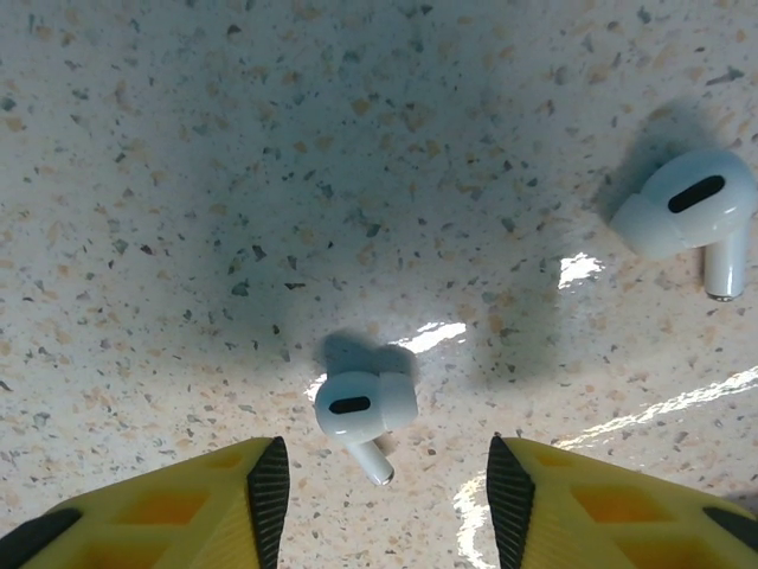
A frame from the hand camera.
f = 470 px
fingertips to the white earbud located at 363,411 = 1 centimetre
